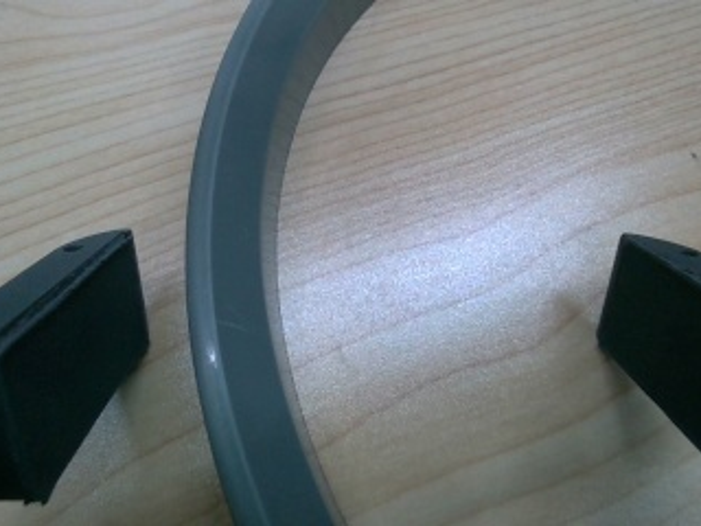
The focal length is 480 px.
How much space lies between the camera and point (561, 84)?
12.1cm

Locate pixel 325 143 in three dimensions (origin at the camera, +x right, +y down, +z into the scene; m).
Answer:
(-0.006, -0.028, 0.112)

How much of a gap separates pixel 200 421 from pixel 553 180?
0.305 ft

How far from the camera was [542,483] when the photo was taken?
8.8 cm

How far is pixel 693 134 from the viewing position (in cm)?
11.7

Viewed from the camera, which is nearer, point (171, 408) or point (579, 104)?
point (171, 408)

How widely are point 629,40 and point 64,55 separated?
148mm

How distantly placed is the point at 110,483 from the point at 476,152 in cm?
10.3

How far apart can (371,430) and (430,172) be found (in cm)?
5.9

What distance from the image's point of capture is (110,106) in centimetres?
11.5

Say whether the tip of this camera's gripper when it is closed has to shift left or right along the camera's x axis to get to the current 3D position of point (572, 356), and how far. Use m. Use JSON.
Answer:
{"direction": "right", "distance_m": 0.042}

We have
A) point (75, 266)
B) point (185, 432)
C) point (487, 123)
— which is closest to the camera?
point (75, 266)

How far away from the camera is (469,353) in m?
0.096

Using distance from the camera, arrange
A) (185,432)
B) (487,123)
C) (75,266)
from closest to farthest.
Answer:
1. (75,266)
2. (185,432)
3. (487,123)

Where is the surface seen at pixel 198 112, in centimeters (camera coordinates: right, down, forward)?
(-3.7, -3.7, 11.5)

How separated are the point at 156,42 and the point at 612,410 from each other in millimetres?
136

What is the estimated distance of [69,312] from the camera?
6.4 cm

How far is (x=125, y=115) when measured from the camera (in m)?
0.114

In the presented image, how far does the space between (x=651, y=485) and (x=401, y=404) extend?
4.9cm

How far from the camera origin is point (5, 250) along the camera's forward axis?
10.1 centimetres

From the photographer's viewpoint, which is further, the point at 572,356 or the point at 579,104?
the point at 579,104

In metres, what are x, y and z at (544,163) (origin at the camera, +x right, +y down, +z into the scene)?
(0.046, -0.024, 0.113)

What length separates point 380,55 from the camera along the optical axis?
0.122 meters

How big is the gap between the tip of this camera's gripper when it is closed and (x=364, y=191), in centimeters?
1.2

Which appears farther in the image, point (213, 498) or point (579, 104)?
point (579, 104)

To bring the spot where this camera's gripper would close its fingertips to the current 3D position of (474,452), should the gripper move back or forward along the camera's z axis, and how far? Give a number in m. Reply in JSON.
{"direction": "back", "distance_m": 0.018}

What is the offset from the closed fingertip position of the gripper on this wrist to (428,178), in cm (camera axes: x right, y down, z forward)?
(1.4, -1.5, 0.2)
